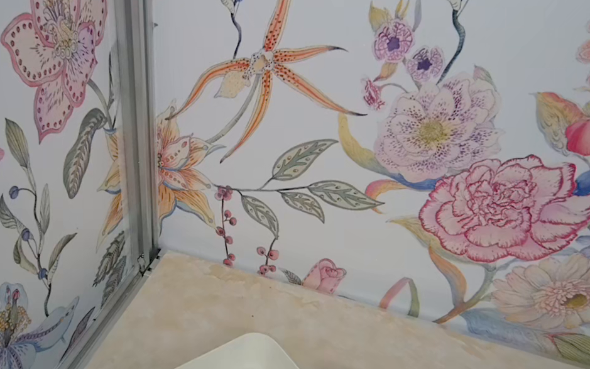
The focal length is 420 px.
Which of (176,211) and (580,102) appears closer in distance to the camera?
(580,102)

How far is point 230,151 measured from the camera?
1.863ft

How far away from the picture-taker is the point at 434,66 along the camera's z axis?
0.494m

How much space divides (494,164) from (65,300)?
0.514 metres

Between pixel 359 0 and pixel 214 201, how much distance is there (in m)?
0.291

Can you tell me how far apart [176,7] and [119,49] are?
0.268 feet

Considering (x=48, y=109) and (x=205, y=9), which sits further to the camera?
(x=205, y=9)

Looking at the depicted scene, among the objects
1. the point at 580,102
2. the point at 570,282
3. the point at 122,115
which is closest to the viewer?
the point at 580,102

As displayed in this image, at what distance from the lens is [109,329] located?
47.5 centimetres

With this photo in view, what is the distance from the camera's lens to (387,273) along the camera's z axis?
0.605m

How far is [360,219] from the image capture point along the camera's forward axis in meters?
0.579

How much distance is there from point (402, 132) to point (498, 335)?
296 millimetres

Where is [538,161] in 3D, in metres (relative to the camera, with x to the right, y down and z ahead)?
(0.244, -0.017, 0.518)

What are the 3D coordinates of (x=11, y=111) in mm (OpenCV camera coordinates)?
(-250, -63, 338)

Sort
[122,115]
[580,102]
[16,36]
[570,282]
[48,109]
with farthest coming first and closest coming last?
1. [570,282]
2. [122,115]
3. [580,102]
4. [48,109]
5. [16,36]

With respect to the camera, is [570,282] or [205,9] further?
[570,282]

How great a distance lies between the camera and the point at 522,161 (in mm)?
520

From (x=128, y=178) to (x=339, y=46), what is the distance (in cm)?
31.1

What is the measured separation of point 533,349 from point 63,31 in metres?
0.669

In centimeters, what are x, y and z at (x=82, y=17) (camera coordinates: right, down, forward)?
(-22.1, -16.3, 42.1)

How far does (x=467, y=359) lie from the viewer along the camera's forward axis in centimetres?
54.9

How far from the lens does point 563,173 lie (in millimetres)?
519

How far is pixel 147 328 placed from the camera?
48.7cm
